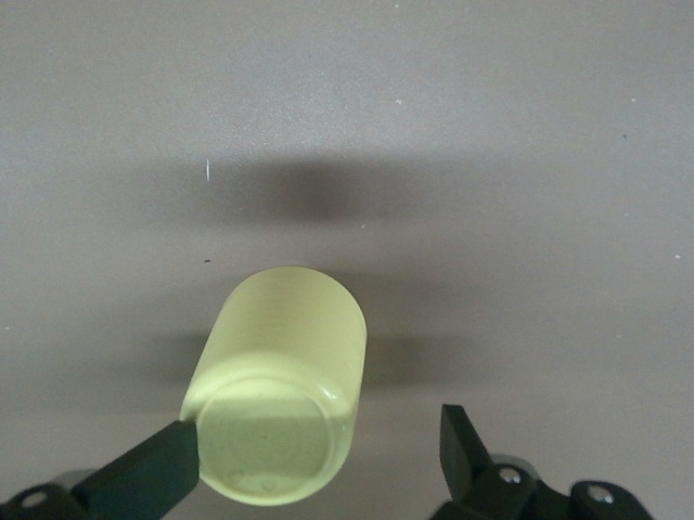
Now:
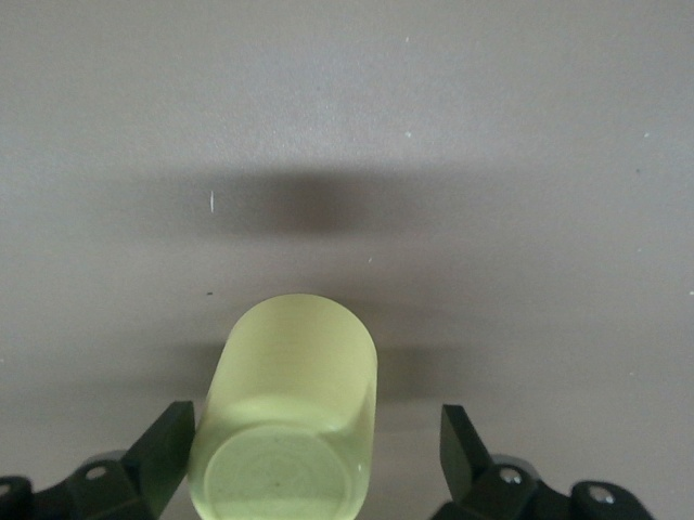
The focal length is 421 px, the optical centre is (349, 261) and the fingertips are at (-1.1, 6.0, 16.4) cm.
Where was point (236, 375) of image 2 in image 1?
[228, 335]
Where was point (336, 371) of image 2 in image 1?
[324, 337]
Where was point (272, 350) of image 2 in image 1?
[264, 313]
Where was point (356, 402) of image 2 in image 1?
[342, 364]
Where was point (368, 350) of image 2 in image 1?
[358, 322]
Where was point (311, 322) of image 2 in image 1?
[304, 291]
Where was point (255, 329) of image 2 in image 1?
[248, 296]
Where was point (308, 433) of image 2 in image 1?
[294, 387]
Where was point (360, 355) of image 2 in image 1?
[350, 325]
